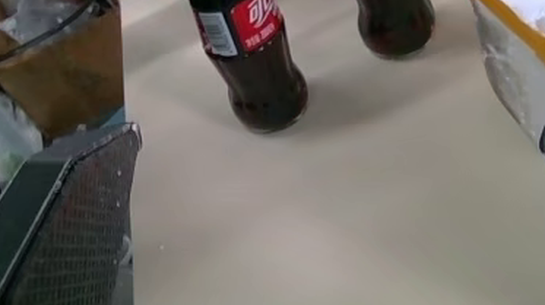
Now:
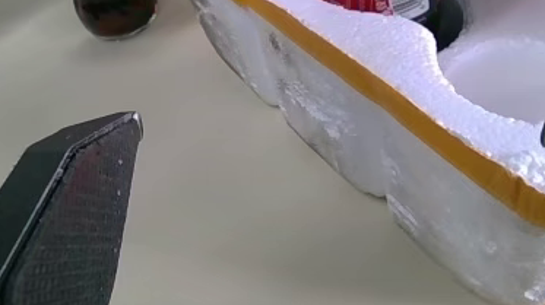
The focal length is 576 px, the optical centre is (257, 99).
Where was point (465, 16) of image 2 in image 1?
out of view
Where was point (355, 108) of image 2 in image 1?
out of view
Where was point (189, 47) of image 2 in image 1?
[466, 80]
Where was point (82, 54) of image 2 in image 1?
[357, 68]
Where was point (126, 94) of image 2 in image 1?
[398, 114]
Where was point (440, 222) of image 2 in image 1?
out of view
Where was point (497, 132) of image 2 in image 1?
out of view
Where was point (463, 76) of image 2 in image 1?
out of view
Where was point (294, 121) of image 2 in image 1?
out of view
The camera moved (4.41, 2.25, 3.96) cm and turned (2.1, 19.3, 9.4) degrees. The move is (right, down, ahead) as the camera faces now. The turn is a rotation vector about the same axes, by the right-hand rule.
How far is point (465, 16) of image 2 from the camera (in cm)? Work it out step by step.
Match in image 1: out of view, so can't triangulate
Depth by eye ≈ 23.7 cm
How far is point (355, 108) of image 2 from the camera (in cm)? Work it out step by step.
Match in image 1: out of view, so can't triangulate
Depth by eye ≈ 21.4 cm
